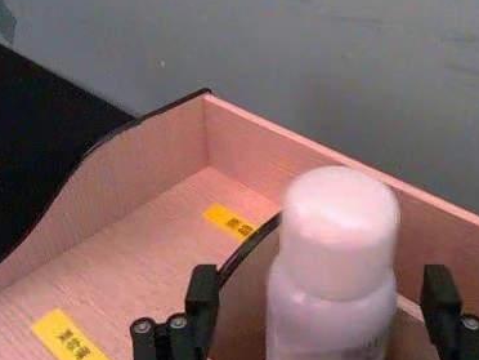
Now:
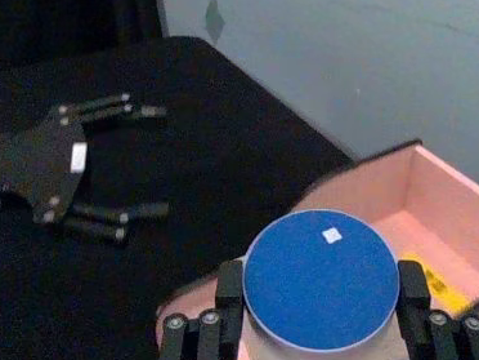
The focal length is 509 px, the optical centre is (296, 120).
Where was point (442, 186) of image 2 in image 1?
[235, 129]
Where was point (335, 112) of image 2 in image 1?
[146, 93]
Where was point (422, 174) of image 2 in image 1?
[216, 122]
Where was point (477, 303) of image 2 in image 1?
[262, 226]
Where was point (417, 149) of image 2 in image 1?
[207, 97]
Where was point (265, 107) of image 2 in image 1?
[73, 102]
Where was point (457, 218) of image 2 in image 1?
[256, 159]
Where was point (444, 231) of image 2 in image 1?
[248, 176]
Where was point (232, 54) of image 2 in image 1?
[31, 53]
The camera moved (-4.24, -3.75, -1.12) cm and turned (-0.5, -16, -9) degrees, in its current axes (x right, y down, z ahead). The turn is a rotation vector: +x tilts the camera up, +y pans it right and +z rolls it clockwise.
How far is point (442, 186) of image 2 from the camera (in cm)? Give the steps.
Match in image 1: (235, 129)
Lens distortion: small
Corrected for the turn = (235, 129) rotated by (0.5, 16, 9) degrees = (377, 126)
Shift in x = 377 - 442 = -65 px
Pixels from centre = 377 - 296 = 81 px
Depth = (focal length × move right - pixels from centre × move ahead) / shift = (509 × (-4.24) - 81 × (-1.12)) / (-65) = (-2158.16 - (-90.72)) / (-65) = -2067.44 / (-65) = 31.8 cm
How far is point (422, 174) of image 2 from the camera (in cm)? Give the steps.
Match in image 1: (216, 122)
Lens distortion: small
Corrected for the turn = (216, 122) rotated by (0.5, 16, 9) degrees = (360, 116)
Shift in x = 360 - 422 = -62 px
Pixels from centre = 360 - 296 = 64 px
Depth = (focal length × move right - pixels from centre × move ahead) / shift = (509 × (-4.24) - 64 × (-1.12)) / (-62) = (-2158.16 - (-71.68)) / (-62) = -2086.48 / (-62) = 33.7 cm
